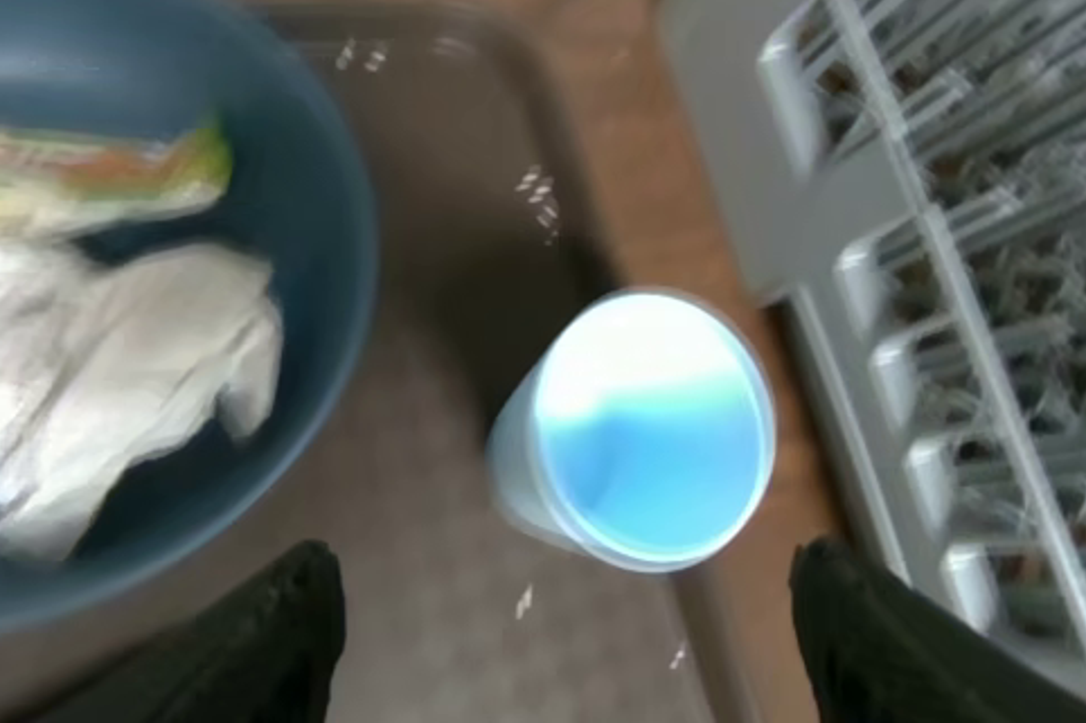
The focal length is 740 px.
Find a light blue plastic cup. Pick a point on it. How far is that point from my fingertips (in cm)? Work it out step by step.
Where the fingertips would meet: at (555, 577), depth ≈ 9.5 cm
Light blue plastic cup: at (634, 433), depth ≈ 24.8 cm
Forward = object depth - fingertip depth = 24.8 - 9.5 = 15.3 cm
Right of the fingertips ≈ 2.5 cm
Down from the fingertips ≈ 0.5 cm
Distance = sqrt(forward^2 + right^2 + down^2) = sqrt(15.3^2 + 2.5^2 + 0.5^2) = 15.5 cm
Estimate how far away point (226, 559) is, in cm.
23.4
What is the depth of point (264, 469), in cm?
20.4
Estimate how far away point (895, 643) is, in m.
0.073
